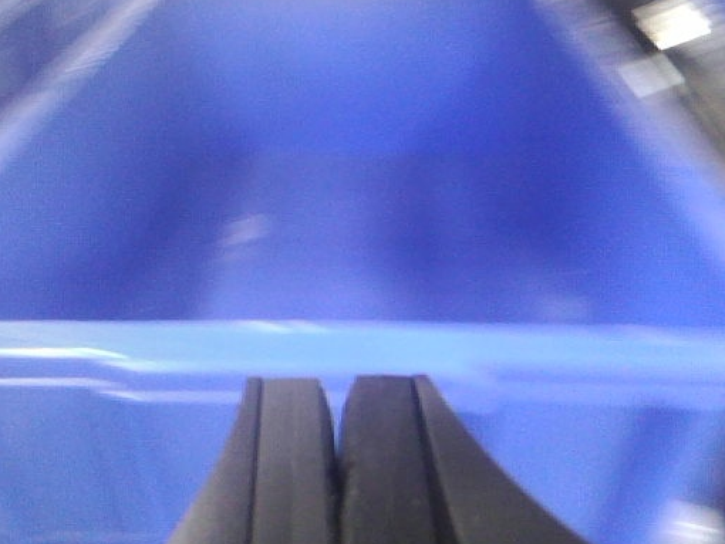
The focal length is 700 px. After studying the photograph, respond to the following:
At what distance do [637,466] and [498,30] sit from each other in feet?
1.492

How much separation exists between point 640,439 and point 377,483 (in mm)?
216

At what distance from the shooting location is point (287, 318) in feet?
1.631

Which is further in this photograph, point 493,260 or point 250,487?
point 493,260

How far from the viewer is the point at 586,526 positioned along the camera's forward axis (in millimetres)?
315

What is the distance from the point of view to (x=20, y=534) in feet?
1.038

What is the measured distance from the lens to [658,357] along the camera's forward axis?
0.239 m

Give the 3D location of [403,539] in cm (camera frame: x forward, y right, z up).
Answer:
(8.0, 0.4, -2.9)

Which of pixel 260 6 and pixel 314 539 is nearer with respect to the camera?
pixel 314 539

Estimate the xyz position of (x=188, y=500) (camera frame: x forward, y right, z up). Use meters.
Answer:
(0.302, -0.074, -0.097)

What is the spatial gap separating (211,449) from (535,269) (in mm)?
310

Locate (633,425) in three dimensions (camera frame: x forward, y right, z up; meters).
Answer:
(0.269, 0.100, -0.057)

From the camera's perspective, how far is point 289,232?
58.6cm

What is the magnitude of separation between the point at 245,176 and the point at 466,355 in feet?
1.513

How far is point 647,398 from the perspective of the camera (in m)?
0.256

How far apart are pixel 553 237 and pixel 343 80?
271mm

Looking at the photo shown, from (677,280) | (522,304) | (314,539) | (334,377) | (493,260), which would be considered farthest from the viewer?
(493,260)

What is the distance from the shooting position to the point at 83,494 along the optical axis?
0.298 meters

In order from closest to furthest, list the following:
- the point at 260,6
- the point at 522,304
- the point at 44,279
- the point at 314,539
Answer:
the point at 314,539 → the point at 44,279 → the point at 522,304 → the point at 260,6

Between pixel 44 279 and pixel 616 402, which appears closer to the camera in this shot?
pixel 616 402

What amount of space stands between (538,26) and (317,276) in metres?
0.264

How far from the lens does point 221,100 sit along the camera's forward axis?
25.99 inches

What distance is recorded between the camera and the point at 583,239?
0.450m
